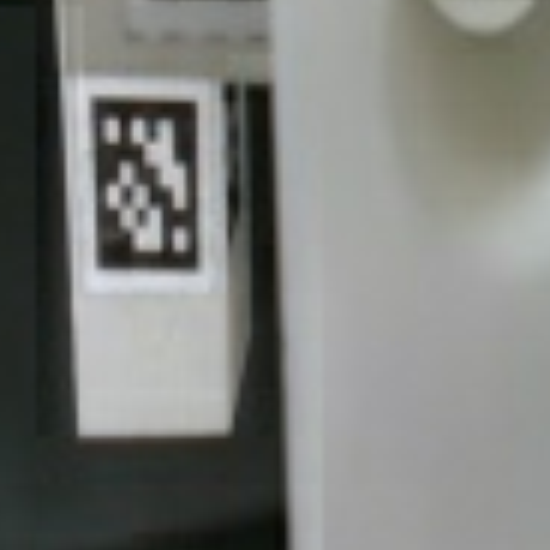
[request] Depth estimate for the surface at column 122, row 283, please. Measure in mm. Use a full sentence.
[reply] From where the picture was taken, the surface at column 122, row 283 is about 195 mm away.
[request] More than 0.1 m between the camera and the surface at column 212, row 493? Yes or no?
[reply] Yes.
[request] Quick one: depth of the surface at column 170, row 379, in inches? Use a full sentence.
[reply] The surface at column 170, row 379 has a depth from the camera of 7.9 in.
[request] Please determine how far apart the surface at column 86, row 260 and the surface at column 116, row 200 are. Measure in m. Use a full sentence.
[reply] The surface at column 86, row 260 and the surface at column 116, row 200 are 0.009 m apart.
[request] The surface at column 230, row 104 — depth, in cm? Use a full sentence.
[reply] In camera coordinates, the surface at column 230, row 104 has a depth of 19.4 cm.
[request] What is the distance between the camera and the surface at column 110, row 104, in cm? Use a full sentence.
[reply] The z-distance from the camera to the surface at column 110, row 104 is 18.7 cm.
